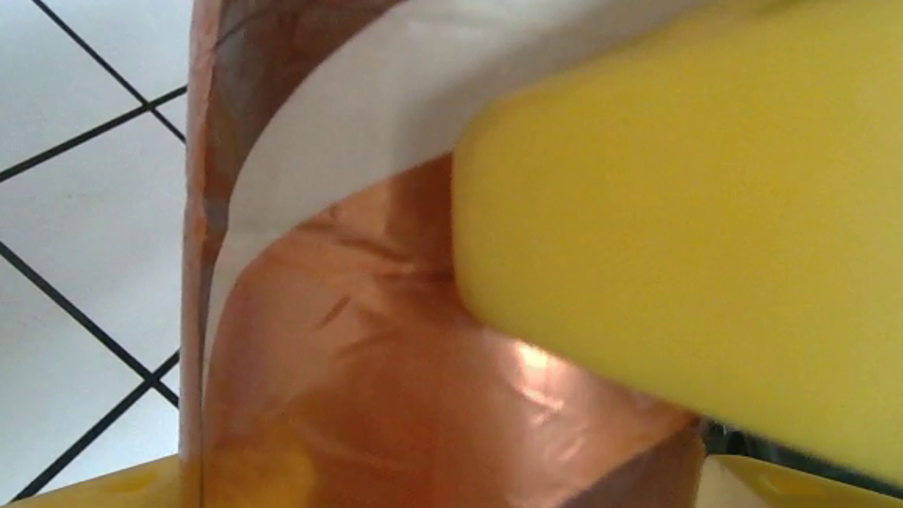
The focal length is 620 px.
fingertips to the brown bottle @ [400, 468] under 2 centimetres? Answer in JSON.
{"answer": false}

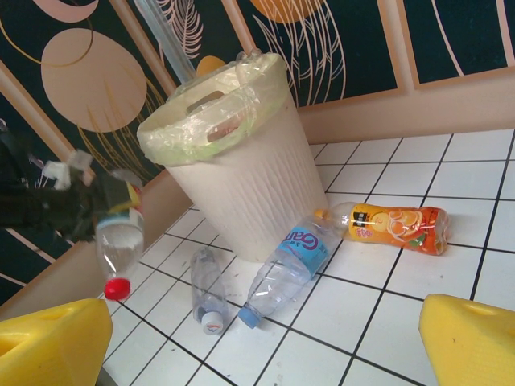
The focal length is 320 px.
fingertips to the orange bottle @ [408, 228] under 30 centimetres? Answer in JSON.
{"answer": false}

